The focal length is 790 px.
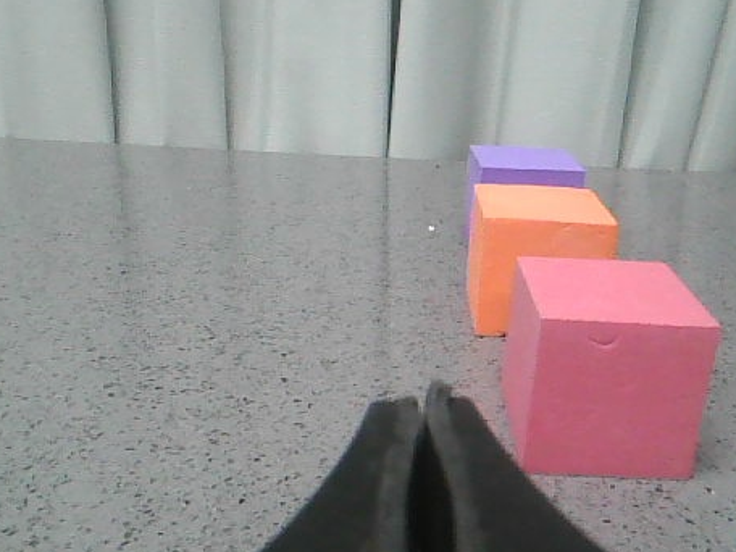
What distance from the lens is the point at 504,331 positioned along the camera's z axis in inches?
14.83

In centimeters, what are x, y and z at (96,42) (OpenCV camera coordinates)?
(-23.0, -19.8, 69.2)

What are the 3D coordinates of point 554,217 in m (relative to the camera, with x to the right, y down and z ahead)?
(0.086, -0.027, 0.361)

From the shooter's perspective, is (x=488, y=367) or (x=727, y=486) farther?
(x=488, y=367)

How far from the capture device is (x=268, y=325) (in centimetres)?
38.4

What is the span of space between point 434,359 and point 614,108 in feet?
1.384

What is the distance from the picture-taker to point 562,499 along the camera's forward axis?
0.264 m

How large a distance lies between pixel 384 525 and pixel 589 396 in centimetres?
19.6

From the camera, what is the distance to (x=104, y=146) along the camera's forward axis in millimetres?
719

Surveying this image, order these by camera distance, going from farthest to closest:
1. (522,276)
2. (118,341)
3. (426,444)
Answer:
(118,341) > (522,276) > (426,444)

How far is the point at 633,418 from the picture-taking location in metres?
0.266

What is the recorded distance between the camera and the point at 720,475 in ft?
0.911

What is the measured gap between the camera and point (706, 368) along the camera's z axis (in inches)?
10.12

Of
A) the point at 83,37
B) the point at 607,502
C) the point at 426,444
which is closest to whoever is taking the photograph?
the point at 426,444

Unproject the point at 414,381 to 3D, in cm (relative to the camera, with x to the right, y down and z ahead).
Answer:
(2.0, 4.5, 33.6)

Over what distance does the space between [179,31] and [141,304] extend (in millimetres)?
358

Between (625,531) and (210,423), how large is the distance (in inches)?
6.02

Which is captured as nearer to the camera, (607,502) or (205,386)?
(607,502)

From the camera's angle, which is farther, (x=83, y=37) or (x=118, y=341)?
(x=83, y=37)

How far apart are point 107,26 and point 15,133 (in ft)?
0.417

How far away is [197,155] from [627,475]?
0.514 metres

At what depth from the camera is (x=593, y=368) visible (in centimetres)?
26.0

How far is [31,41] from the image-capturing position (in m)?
0.688
